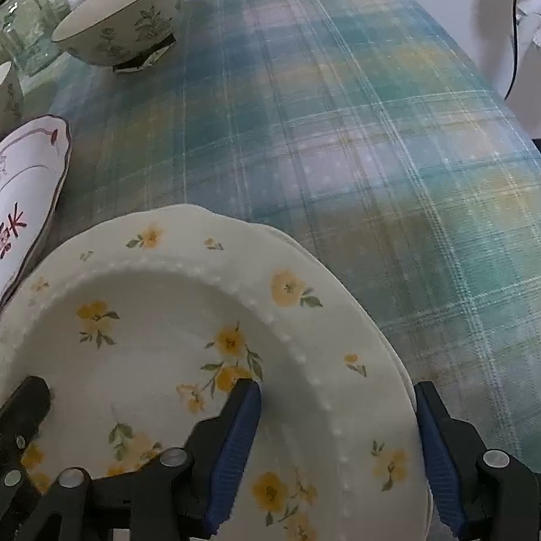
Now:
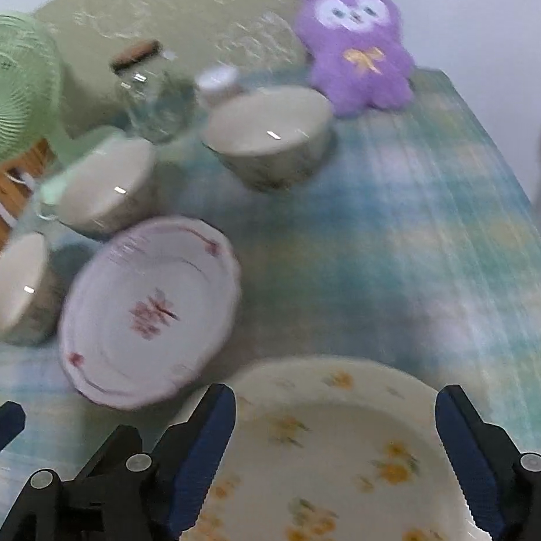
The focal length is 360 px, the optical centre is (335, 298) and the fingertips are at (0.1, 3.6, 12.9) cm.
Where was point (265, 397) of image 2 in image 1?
[65, 275]
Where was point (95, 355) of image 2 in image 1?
out of view
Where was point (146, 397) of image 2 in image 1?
out of view
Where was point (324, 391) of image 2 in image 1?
[125, 255]
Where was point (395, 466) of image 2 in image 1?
[231, 367]
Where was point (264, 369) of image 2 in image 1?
[70, 241]
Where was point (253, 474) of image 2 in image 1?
[69, 388]
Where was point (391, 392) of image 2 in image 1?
[212, 246]
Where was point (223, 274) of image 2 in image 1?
[59, 159]
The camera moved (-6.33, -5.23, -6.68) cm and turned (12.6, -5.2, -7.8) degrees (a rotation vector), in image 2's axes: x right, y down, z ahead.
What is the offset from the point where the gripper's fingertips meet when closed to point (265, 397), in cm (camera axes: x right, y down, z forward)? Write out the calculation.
Same point in image 1: (65, 275)
Lens distortion: too large to triangulate
Depth by eye ≈ 19.7 cm
Right of the camera ≈ -4.0 cm
Down from the camera ≈ 5.7 cm
From the fingertips = (right, down, depth) - fingertips = (-4.0, 5.7, 19.7) - (0.1, 3.6, 12.9) = (-4.1, 2.1, 6.8) cm
Is that point where the fingertips would close? no
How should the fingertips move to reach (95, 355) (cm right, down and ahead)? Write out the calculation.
Same point in image 1: out of view, so can't triangulate
Depth by eye ≈ 25.0 cm
Right of the camera ≈ -20.1 cm
Down from the camera ≈ 4.8 cm
From the fingertips = (right, down, depth) - fingertips = (-20.1, 4.8, 25.0) - (0.1, 3.6, 12.9) = (-20.2, 1.2, 12.1) cm
Is that point where the fingertips would close? no
